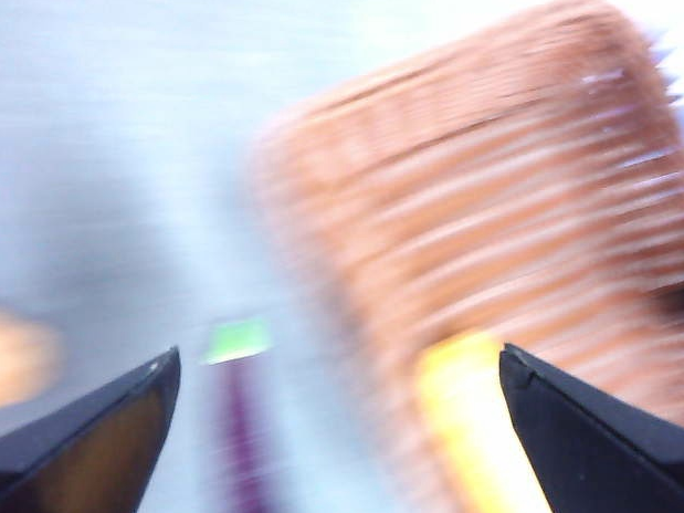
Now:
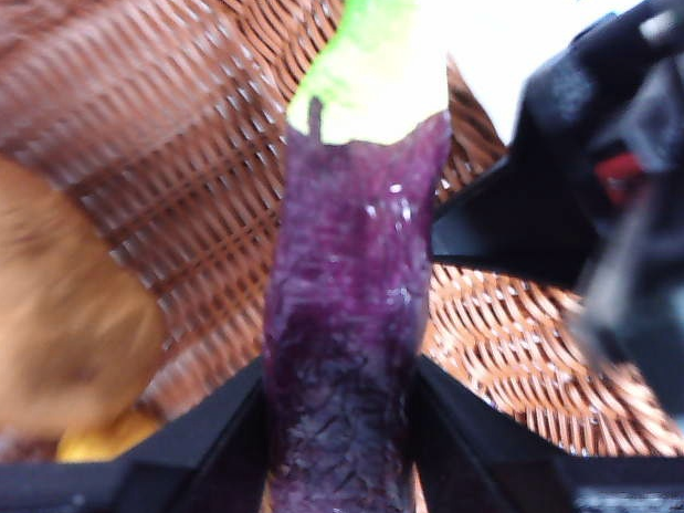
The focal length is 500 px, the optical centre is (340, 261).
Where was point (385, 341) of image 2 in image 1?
moved
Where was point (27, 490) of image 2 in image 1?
on the gripper
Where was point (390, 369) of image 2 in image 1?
moved
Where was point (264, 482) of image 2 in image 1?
on the gripper
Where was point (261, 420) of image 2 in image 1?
on the gripper
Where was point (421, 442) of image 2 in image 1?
on the gripper
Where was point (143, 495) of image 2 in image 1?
on the gripper
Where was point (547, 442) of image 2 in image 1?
on the gripper
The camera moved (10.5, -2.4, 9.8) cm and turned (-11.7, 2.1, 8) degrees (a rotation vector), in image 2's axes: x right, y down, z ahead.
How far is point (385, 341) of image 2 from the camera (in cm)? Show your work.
Same point in image 1: it moved, so can't triangulate
Estimated depth ≈ 9.4 cm
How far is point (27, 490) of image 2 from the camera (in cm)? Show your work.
Same point in image 1: it moves with the camera, so can't triangulate
Estimated depth ≈ 5.4 cm
